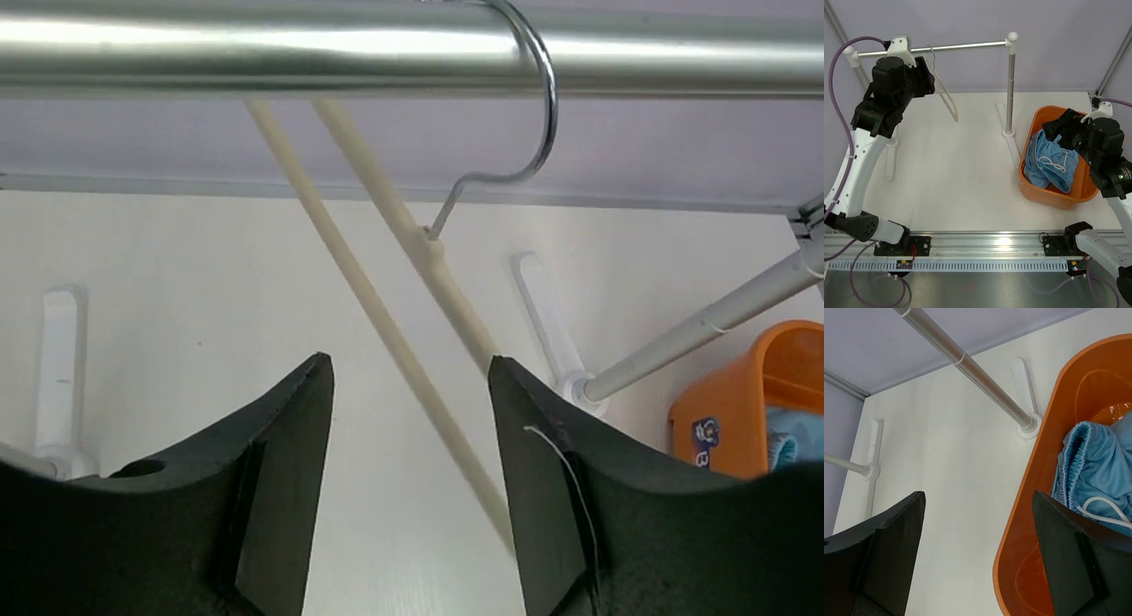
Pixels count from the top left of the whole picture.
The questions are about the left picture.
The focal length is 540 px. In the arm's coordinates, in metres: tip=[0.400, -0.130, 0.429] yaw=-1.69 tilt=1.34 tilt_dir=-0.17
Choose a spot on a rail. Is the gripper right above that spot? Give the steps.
Rail: at (256, 41)
Going straight down, the gripper lands at: (326, 514)
Offset right in the image ~ -0.045 m
Offset up in the image ~ 0.042 m
Image right, in the arm's axes = (cos(yaw), sin(yaw)) = (cos(-1.69), sin(-1.69)) = (-0.119, -0.993)
Image up, in the arm's axes = (-sin(yaw), cos(yaw)) = (0.993, -0.119)
Move = offset right * image right + offset up * image up = -0.045 * (-0.119, -0.993) + 0.042 * (0.993, -0.119) = (0.047, 0.040) m
Target = tip + move = (0.400, -0.130) + (0.047, 0.040) = (0.447, -0.090) m
Length of the move = sqrt(0.047**2 + 0.040**2) = 0.062 m
Lined up (within 0.02 m)? 0.062 >= 0.02, so no
